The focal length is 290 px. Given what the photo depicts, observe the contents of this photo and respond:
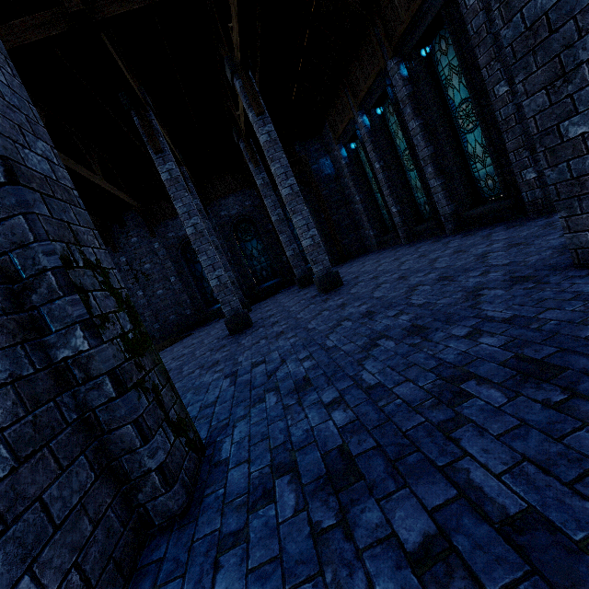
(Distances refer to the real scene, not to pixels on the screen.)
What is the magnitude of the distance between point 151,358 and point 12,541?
141cm

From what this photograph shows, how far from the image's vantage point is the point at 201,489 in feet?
7.56

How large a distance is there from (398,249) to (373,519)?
11.5 m

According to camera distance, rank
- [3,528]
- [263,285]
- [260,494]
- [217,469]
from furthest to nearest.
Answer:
1. [263,285]
2. [217,469]
3. [260,494]
4. [3,528]

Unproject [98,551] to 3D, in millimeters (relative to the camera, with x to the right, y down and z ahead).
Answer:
(-1077, 1417, 1622)

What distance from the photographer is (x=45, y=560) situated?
1.35 meters

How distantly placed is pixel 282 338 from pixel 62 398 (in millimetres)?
4217

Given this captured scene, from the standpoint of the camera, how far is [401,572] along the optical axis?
47.8 inches

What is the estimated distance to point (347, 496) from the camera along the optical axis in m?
1.68

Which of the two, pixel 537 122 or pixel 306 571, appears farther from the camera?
pixel 537 122

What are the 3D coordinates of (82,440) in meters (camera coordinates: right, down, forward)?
(-1.33, 0.91, 1.84)

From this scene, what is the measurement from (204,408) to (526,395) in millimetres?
3613

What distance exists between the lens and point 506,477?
55.4 inches

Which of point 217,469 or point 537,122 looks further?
point 537,122

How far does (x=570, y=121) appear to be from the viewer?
9.18ft

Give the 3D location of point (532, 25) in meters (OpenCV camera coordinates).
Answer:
(2.23, -2.52, 2.76)

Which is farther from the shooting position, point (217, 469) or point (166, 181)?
point (166, 181)

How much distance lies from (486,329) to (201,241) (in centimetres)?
751

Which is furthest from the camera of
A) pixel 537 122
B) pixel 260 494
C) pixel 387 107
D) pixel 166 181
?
pixel 387 107

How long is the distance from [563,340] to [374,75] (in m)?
11.2

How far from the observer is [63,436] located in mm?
1720

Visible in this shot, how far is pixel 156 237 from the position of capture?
51.0 feet

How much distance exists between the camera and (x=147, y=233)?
15516 millimetres
